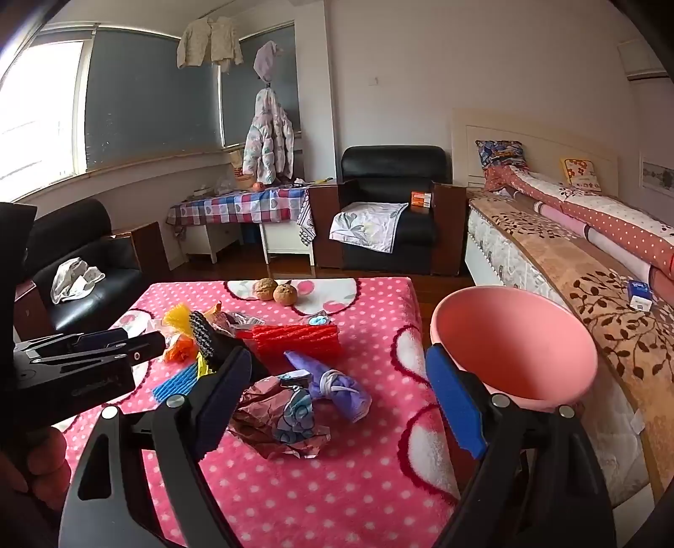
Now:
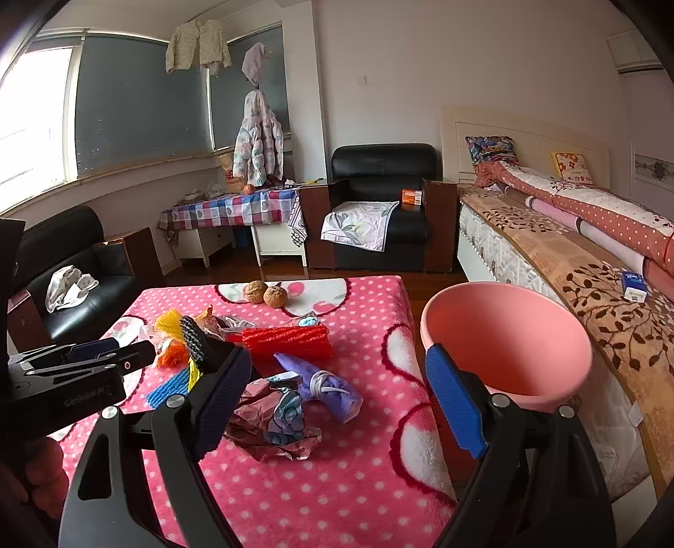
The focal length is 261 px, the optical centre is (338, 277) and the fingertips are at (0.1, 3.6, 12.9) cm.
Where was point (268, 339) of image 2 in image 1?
[278, 337]
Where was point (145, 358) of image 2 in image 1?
[156, 349]
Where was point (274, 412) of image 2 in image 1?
[285, 410]
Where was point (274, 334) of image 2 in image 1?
[285, 332]
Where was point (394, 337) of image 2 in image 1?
[403, 339]
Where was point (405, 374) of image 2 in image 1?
[414, 375]
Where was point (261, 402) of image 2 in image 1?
[272, 399]
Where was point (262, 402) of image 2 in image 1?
[272, 400]
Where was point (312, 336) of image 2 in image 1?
[323, 335]
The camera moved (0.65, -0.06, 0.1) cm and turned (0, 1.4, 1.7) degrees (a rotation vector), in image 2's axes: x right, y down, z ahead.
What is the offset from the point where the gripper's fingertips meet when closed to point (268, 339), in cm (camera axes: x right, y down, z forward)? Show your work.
Match in image 1: (278, 337)
Lens distortion: small
Without the rotation = (278, 337) rotated by (0, -1.4, -1.7) degrees = (273, 339)
Shift in x = 273 - 268 = 5 px, too small to triangulate
Depth: about 24.4 cm
Right of the camera: about -6.9 cm
Down from the camera: about 6.0 cm
From the fingertips = (right, down, depth) - fingertips = (-6.9, 6.0, 24.4) - (0.1, 3.6, 12.9) = (-7.0, 2.4, 11.5) cm
Would closing now pinch that exact spot? no
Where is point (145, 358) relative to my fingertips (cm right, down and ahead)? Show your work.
Match in image 1: (156, 349)
Lens distortion: too large to triangulate
Depth: about 14.5 cm
Right of the camera: about -14.1 cm
Down from the camera: about 5.9 cm
From the fingertips = (right, down, depth) - fingertips = (-14.1, 5.9, 14.5) - (0.1, 3.6, 12.9) = (-14.2, 2.3, 1.6) cm
Would closing now pinch that exact spot? no
